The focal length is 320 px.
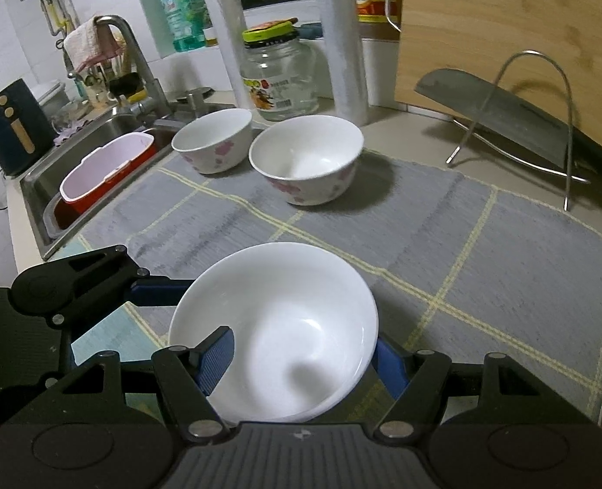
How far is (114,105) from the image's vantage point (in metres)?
0.88

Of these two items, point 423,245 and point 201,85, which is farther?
point 201,85

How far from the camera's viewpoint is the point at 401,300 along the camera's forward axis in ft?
0.75

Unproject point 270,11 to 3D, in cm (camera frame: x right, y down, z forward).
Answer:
(-6.5, -49.9, 56.1)

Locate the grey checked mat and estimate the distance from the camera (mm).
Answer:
(508,239), 244 mm

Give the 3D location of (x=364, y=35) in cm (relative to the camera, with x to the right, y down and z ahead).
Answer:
(8.9, -29.8, 38.5)

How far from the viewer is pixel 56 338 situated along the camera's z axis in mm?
120

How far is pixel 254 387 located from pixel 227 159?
0.920 feet

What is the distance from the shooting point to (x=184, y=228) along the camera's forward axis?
1.092 ft

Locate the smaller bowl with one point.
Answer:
[212, 139]

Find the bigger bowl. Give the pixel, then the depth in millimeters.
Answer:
(308, 159), 350 millimeters

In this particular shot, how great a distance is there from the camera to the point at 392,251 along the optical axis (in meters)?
0.26

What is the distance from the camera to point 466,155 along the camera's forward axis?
0.34m

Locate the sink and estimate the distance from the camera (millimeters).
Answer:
(52,170), 754 millimeters

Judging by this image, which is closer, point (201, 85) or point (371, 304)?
point (371, 304)

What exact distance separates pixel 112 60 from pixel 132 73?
0.12 meters

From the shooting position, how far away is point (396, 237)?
0.27 metres

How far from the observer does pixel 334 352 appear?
0.17 meters

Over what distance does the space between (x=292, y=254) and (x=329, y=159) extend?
0.634 feet

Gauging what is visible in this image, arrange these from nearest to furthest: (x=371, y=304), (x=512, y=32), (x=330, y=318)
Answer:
(x=371, y=304), (x=330, y=318), (x=512, y=32)

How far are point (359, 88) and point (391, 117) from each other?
2.84 inches
